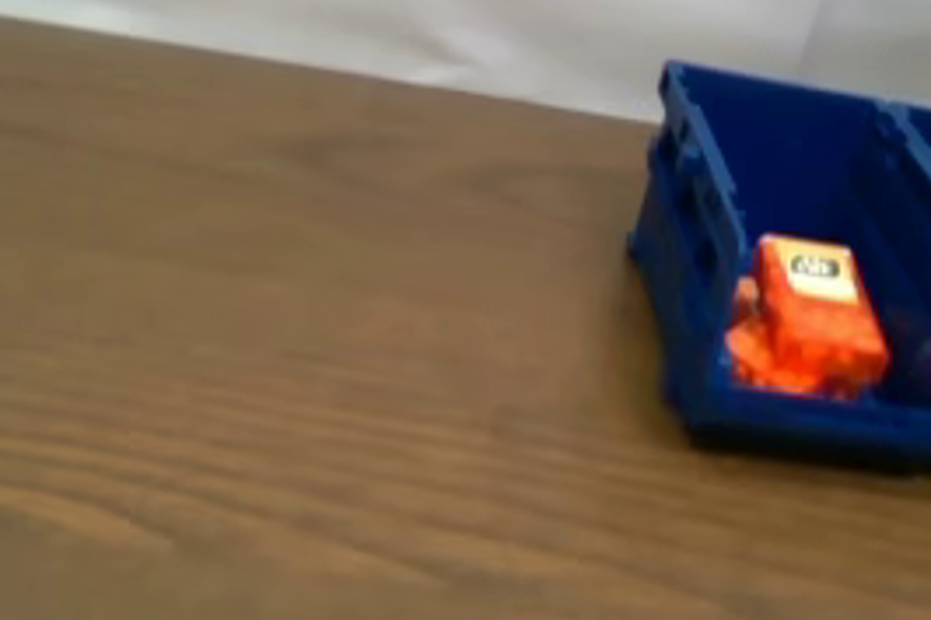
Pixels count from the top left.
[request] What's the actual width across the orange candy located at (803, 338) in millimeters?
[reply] Around 51 mm across.
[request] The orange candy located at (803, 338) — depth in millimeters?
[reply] About 388 mm.
